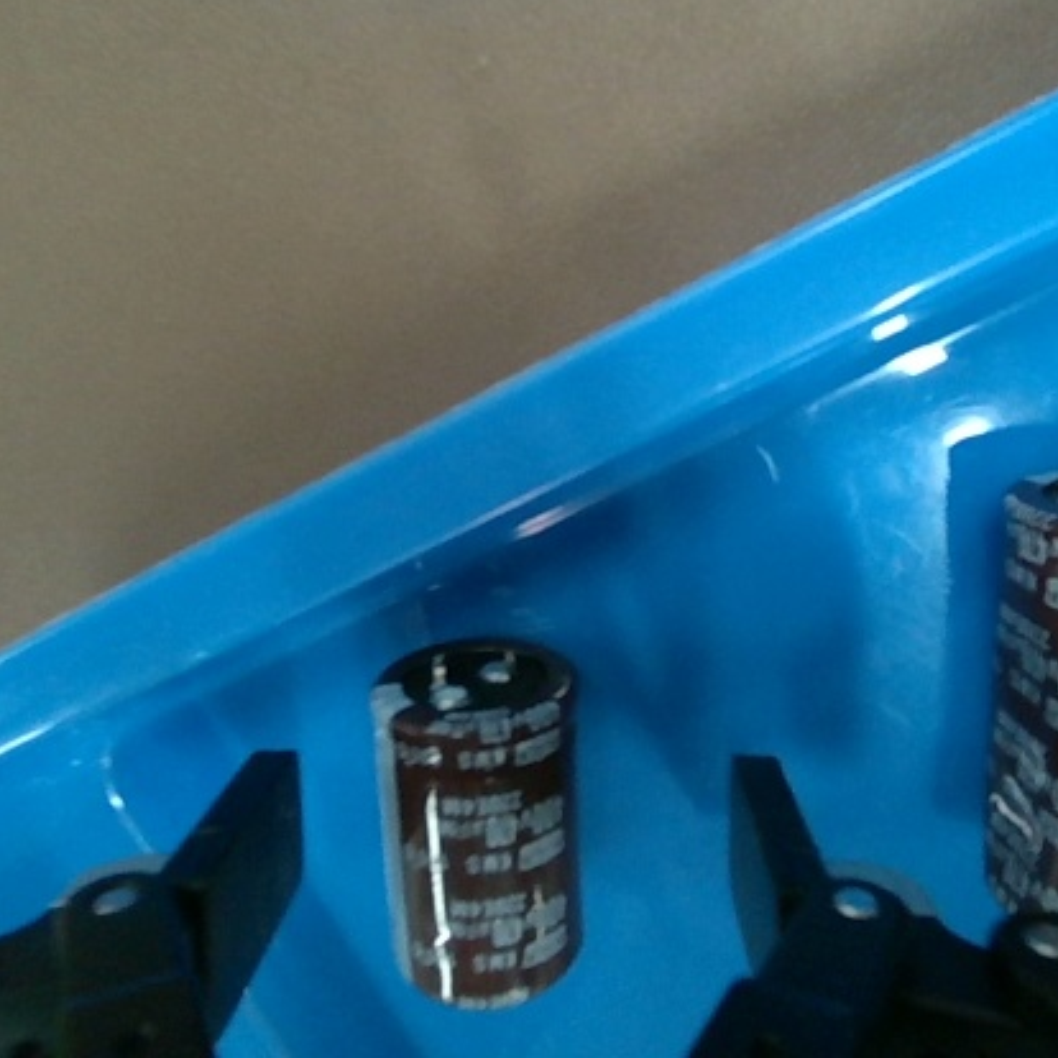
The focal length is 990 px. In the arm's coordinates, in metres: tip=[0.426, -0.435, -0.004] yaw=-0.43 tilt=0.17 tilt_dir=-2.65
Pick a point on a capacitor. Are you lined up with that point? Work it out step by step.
Capacitor: pixel (484, 813)
Spot straight below the gripper: (513, 829)
Offset right in the picture ≈ 0.001 m
Offset up in the picture ≈ 0.019 m
Picture right, in the arm's axes = (cos(yaw), sin(yaw)) = (cos(-0.43), sin(-0.43)) = (0.909, -0.417)
Picture up, in the arm's axes = (-sin(yaw), cos(yaw)) = (0.417, 0.909)
Move = offset right × picture right + offset up × picture up = 0.001 × (0.909, -0.417) + 0.019 × (0.417, 0.909) = (0.009, 0.017) m
Target = tip + move = (0.426, -0.435) + (0.009, 0.017) = (0.435, -0.418) m
Length of the move = √(0.009² + 0.017²) = 0.019 m
Lined up (within 0.02 m)? 0.019 < 0.02, so yes
